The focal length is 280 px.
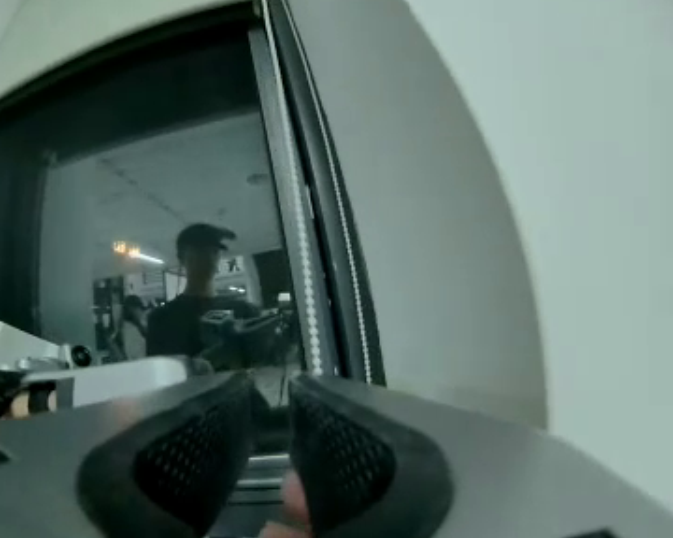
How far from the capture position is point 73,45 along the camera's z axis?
0.284m

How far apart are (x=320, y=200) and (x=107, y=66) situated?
49.9cm

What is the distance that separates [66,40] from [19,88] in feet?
0.517

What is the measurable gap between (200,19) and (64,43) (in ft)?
1.023

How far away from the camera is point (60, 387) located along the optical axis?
0.334ft

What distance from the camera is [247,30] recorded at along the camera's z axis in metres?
0.370

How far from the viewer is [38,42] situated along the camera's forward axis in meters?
0.271

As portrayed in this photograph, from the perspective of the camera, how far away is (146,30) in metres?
0.321

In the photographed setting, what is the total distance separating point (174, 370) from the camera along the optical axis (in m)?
0.125

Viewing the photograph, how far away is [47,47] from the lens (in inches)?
10.81

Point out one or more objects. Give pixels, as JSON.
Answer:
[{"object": "bead chain", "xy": [303, 243]}]

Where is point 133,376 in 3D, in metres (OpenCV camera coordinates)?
(-0.097, 0.058, 0.115)

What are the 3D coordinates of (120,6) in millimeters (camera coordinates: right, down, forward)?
(-406, -527, 306)

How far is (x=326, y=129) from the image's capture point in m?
0.338
